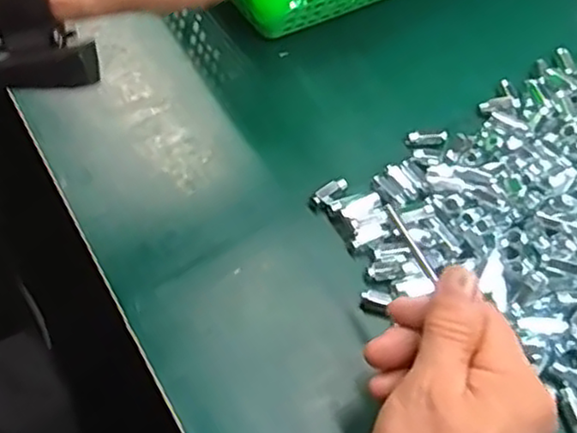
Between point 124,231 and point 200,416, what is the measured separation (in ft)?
0.431

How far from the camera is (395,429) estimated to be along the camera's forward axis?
1.037ft

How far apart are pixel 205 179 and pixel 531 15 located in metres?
0.319

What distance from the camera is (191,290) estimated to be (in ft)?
1.434

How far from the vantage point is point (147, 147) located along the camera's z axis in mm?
484

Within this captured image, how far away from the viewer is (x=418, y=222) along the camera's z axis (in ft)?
1.458

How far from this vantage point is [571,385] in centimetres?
41.1

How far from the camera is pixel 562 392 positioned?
1.342 feet

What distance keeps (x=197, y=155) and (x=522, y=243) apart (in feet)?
0.731

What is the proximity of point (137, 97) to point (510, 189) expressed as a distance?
276 mm

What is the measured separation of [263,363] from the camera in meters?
0.407

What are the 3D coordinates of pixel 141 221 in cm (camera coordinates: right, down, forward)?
(-10.1, 0.3, 45.8)

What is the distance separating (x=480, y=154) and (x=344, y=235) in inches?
4.44

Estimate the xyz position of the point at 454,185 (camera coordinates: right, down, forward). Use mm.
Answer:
(109, -23, 466)

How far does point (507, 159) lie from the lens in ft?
1.568

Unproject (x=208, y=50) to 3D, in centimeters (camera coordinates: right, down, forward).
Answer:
(-6.6, -13.8, 54.6)

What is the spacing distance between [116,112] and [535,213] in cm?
30.0

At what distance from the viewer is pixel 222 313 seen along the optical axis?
1.405 feet
